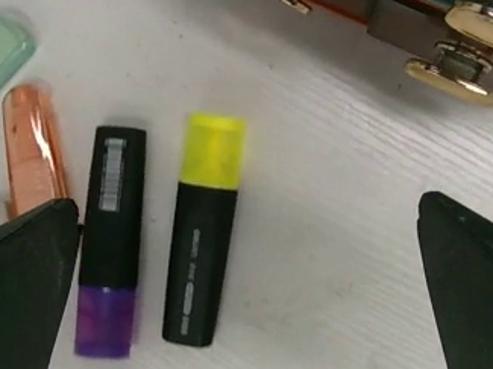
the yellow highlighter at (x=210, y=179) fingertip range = 11.8 cm
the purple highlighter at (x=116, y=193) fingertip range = 13.7 cm
